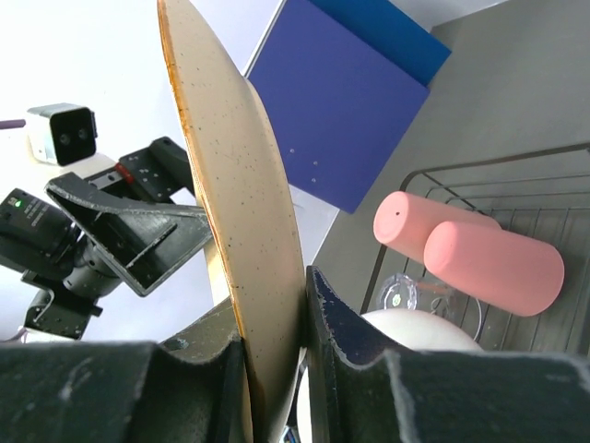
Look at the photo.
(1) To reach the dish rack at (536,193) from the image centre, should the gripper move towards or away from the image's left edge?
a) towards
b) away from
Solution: b)
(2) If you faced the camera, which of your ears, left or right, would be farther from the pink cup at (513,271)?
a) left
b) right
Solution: b)
